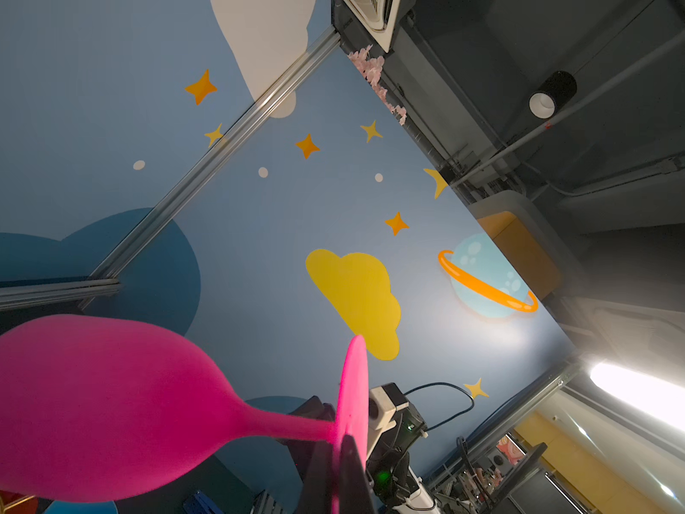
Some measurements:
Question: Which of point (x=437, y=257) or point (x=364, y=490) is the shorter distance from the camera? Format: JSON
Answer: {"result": "point (x=364, y=490)"}

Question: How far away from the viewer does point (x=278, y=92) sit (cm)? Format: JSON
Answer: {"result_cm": 76.2}

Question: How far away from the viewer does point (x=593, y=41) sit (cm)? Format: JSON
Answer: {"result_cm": 232.2}

